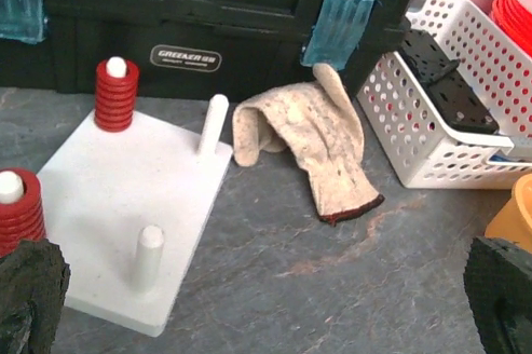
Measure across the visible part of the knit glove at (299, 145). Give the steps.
True size ~ 12.1 cm
Edges: (273, 89), (336, 222)
Size in the image = sqrt((336 - 273)**2 + (222 - 89)**2) = 147 px
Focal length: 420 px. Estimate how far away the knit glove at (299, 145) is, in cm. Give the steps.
Depth = focal length * true size / size in the image = 420 * 12.1 / 147 = 34.6 cm
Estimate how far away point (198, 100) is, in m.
0.41
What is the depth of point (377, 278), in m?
0.32
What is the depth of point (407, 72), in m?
0.39
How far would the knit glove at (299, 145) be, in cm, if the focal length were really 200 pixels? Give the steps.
Depth = focal length * true size / size in the image = 200 * 12.1 / 147 = 16.5 cm
